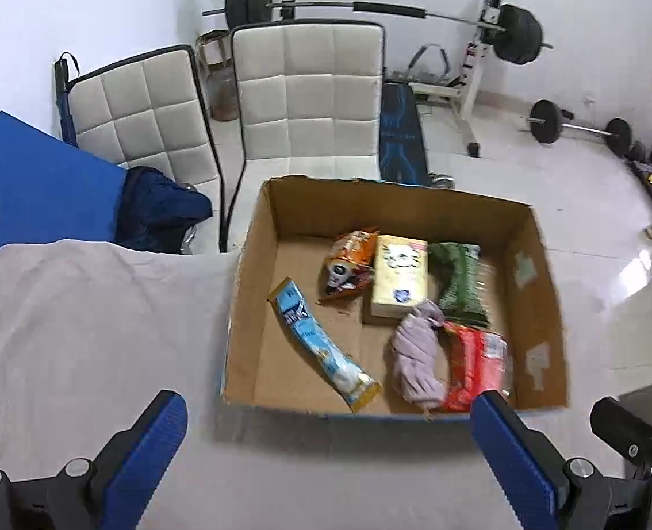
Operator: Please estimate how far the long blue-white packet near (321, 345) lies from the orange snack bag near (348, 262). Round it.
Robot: Close to 0.10 meters.
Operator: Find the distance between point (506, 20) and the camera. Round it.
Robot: That's 1.21 meters.
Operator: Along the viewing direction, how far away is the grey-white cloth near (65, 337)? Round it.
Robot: About 0.39 meters.
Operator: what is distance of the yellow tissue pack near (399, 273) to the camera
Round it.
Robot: 0.40 meters or so.
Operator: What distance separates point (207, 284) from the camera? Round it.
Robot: Somewhere near 0.44 meters.
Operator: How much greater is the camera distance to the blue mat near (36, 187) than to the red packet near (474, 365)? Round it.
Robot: Close to 0.21 meters.
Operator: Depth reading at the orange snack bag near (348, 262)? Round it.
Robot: Close to 0.40 meters.
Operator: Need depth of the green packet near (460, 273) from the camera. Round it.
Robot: Its depth is about 0.39 meters.
